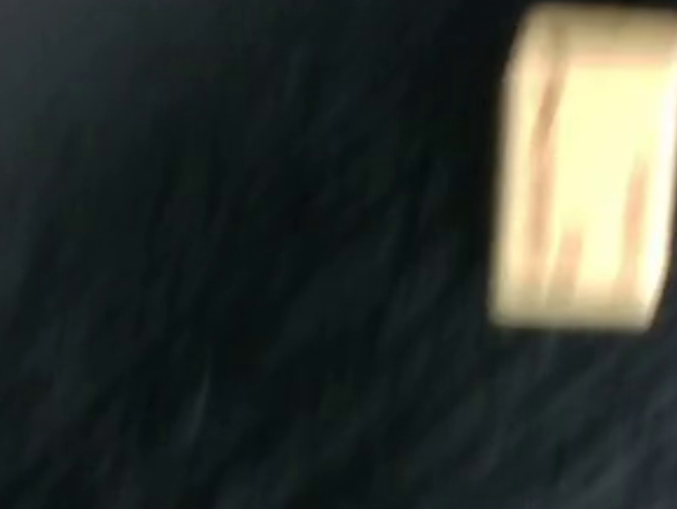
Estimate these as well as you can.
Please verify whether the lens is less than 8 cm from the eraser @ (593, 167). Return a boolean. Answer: false
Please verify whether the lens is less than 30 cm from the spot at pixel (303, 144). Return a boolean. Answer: true
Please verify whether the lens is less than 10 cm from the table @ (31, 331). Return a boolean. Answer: false
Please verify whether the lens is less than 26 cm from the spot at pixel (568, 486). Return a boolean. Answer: true
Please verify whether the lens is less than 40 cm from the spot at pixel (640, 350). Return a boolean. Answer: true
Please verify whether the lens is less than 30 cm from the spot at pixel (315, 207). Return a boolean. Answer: true
